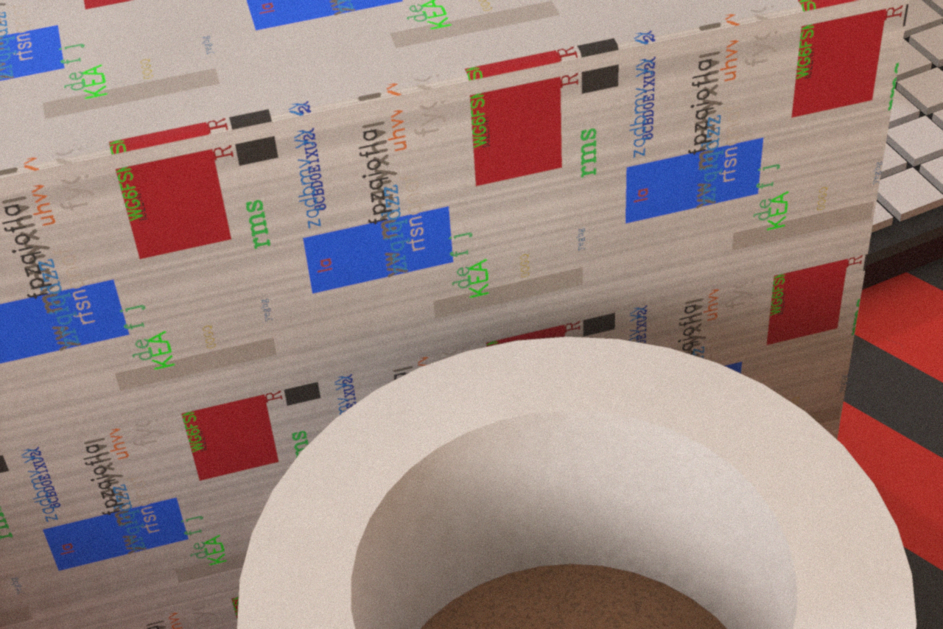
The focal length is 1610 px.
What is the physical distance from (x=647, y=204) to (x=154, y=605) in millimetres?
146

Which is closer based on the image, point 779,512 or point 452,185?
point 779,512

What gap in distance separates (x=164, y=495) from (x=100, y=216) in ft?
0.256

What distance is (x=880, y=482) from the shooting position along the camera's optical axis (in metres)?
0.433

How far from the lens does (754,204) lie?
330 mm

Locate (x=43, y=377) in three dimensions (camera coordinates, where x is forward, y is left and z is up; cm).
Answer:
(31.1, 8.2, -1.2)

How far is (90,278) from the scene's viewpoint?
0.975 ft

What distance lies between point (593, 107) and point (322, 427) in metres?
0.092

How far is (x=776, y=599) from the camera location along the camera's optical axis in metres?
0.292

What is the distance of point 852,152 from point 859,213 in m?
0.018

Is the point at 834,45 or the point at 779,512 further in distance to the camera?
the point at 834,45

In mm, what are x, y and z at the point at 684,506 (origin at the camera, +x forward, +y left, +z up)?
(310, -41, -37)

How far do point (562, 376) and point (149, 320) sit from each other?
80 mm

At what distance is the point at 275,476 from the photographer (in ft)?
1.141

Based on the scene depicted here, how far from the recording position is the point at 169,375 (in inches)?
12.56

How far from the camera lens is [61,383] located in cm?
31.3

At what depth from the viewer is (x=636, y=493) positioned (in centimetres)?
31.5

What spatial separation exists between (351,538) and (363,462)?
0.057 feet

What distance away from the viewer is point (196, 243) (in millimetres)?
298

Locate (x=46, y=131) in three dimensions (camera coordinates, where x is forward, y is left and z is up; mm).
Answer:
(284, 75, 32)
